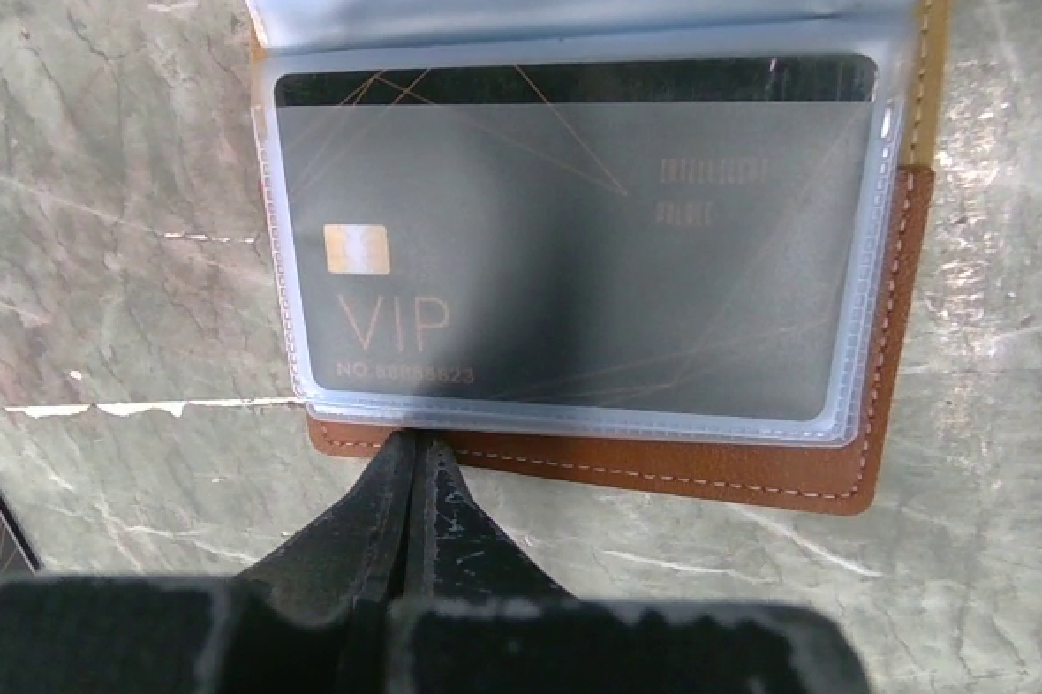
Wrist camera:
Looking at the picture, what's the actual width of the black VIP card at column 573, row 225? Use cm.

About 5 centimetres across.

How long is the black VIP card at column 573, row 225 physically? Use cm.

Best guess, 9 centimetres.

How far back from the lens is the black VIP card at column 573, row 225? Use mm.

Somewhere near 116 millimetres.

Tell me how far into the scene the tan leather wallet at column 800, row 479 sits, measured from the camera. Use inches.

The tan leather wallet at column 800, row 479 sits about 5 inches away.

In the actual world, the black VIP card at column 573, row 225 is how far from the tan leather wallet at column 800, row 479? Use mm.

Approximately 59 millimetres.

